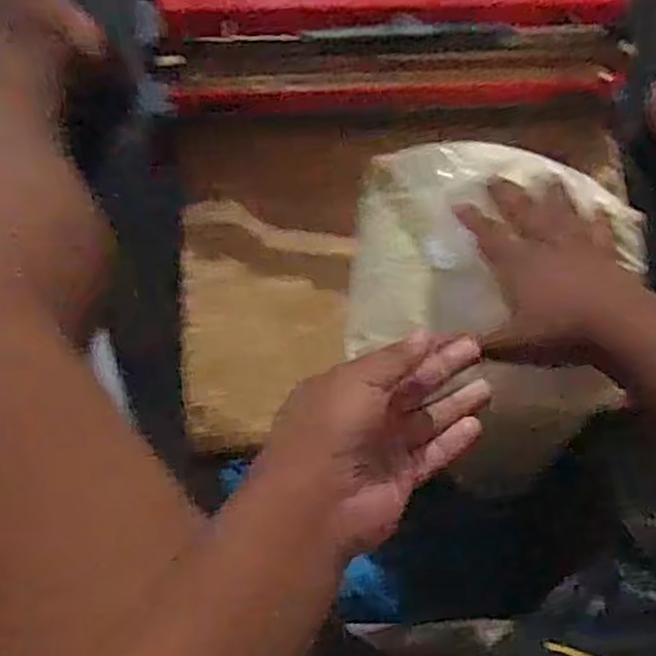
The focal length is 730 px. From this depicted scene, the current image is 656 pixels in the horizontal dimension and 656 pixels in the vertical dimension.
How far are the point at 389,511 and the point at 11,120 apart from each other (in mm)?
390

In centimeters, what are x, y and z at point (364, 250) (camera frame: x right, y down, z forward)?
(3.1, -6.5, 60.8)

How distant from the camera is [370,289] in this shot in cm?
60.0

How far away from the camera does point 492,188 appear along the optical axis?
0.546 metres

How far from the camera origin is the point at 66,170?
0.570 m

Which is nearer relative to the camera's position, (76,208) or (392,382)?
(392,382)

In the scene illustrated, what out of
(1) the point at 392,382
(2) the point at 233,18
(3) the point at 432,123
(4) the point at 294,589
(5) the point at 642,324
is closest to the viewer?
(4) the point at 294,589

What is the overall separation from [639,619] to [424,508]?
0.259 m

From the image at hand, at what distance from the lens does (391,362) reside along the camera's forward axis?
0.396 metres

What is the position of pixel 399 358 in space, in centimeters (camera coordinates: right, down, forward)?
(4.0, 1.7, 39.9)

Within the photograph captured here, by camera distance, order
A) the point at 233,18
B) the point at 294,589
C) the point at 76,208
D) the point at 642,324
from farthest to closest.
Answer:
the point at 233,18 > the point at 76,208 > the point at 642,324 > the point at 294,589

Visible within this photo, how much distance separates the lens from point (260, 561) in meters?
0.329

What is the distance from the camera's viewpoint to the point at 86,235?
0.545m

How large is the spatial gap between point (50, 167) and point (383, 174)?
25.2 cm

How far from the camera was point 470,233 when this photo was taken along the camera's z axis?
547 mm

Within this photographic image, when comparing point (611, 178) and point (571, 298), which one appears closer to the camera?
point (571, 298)

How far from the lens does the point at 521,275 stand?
0.501m

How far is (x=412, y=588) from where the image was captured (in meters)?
0.652

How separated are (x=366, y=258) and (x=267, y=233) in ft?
0.499

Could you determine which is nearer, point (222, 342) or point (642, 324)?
point (642, 324)

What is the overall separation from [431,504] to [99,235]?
0.366 metres

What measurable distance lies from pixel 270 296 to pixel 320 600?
392 millimetres

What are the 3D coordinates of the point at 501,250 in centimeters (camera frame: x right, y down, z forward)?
(12.7, -5.7, 52.4)
